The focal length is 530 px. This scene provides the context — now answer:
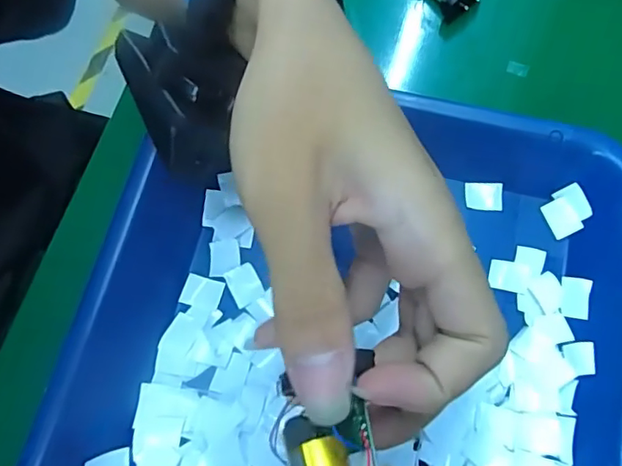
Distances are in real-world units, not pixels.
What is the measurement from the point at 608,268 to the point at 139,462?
239 mm

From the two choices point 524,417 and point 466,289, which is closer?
point 466,289

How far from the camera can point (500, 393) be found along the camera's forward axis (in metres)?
0.250

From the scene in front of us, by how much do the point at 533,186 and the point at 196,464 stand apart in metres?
0.217

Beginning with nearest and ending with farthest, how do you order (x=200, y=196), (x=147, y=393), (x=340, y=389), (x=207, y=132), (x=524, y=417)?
(x=340, y=389)
(x=207, y=132)
(x=524, y=417)
(x=147, y=393)
(x=200, y=196)

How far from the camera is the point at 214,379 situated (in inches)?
10.34

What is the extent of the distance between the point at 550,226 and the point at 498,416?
4.09 inches

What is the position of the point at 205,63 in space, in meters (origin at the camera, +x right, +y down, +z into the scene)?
(-0.040, -0.066, 0.210)

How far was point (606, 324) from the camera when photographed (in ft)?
0.764

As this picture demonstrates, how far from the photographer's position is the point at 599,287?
0.242 m

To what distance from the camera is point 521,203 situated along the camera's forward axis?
277mm

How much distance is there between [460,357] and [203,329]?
0.519ft

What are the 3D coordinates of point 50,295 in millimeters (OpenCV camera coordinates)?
(-132, 32, 296)

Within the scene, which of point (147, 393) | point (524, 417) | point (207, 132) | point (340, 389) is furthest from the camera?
point (147, 393)

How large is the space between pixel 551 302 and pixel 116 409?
215 mm

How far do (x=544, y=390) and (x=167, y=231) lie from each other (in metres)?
0.205

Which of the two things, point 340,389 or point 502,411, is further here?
point 502,411

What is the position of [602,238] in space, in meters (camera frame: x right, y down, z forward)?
(0.148, 0.003, 0.251)

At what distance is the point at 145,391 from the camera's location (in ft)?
0.867

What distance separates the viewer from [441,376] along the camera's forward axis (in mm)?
148

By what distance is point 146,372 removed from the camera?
26.8 centimetres

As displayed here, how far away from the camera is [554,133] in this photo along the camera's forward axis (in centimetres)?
25.1
